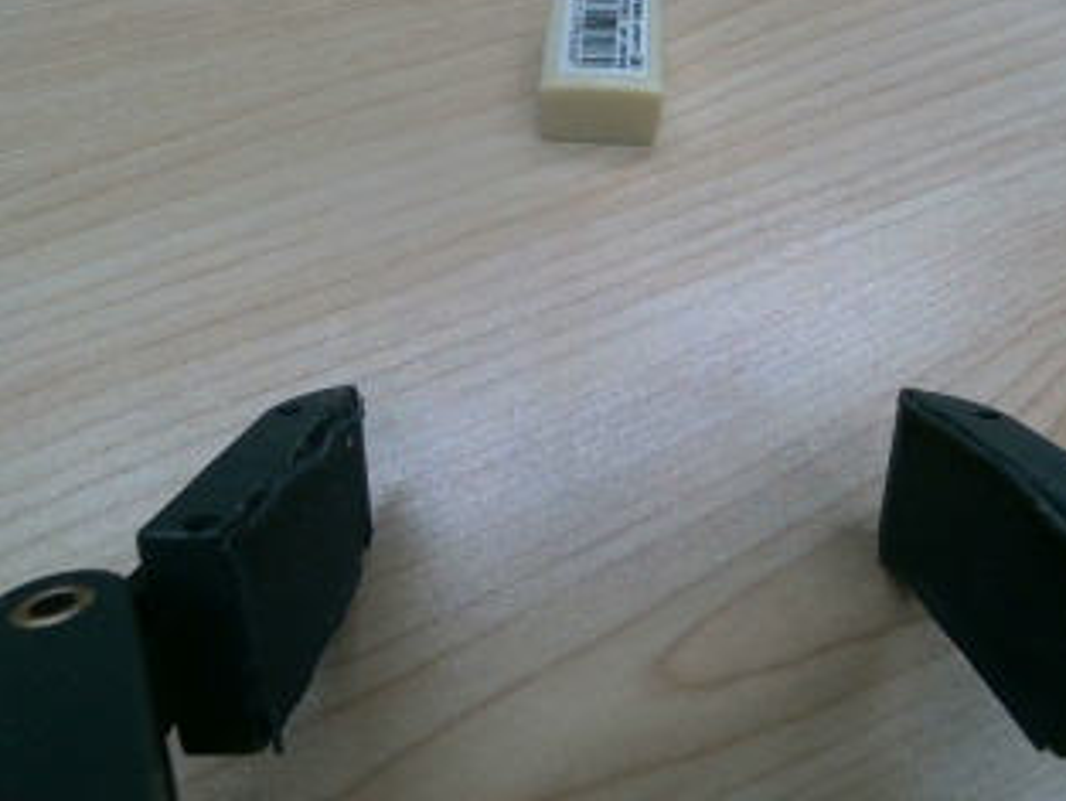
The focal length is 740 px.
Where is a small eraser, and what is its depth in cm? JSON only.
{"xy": [601, 35], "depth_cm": 13.7}
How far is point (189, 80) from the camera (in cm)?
15.0
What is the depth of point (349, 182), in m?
0.137
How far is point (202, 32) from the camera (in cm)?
15.8
